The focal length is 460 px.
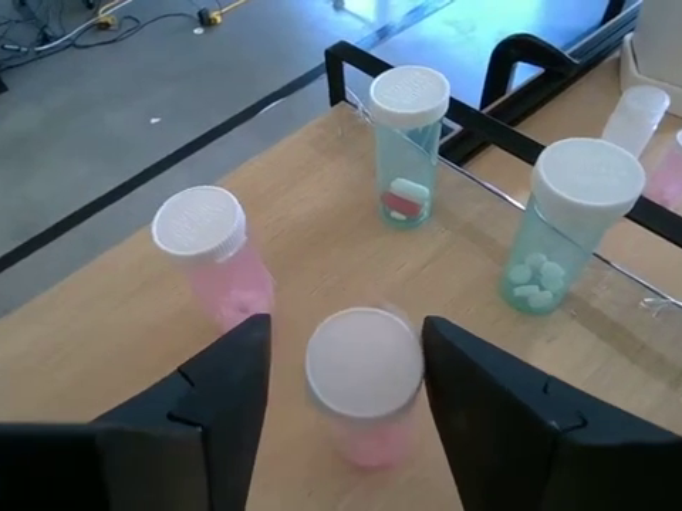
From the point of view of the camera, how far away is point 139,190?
166.9 cm

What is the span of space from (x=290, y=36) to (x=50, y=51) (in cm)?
131.4

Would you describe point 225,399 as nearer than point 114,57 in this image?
Yes

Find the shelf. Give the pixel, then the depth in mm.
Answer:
(104, 327), 181 mm

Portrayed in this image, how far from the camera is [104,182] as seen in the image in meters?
1.71

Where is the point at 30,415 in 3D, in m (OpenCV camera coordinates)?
(-0.116, 0.060, 0.161)

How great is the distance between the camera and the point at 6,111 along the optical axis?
2.05 m

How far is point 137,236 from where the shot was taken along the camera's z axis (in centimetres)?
21.0

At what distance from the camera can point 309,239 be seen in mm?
202

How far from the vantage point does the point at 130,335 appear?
179 mm

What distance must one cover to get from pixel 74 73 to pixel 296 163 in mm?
2520

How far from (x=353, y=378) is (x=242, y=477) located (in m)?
0.03

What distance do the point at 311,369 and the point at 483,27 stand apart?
2.41m

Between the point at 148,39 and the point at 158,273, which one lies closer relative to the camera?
the point at 158,273

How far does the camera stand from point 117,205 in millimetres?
1629

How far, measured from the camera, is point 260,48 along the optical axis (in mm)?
2182

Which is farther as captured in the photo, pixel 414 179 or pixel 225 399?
pixel 414 179

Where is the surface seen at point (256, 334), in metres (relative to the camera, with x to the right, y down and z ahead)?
(-0.017, 0.016, 0.091)
